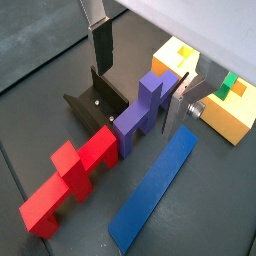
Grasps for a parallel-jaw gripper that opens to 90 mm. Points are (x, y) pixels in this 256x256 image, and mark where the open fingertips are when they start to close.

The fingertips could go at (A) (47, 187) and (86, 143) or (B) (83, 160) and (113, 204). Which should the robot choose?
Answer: A

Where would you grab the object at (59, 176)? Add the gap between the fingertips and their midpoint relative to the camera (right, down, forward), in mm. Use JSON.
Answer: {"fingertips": [[56, 149], [95, 181]], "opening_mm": 77, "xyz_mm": [-76, 42, 236]}

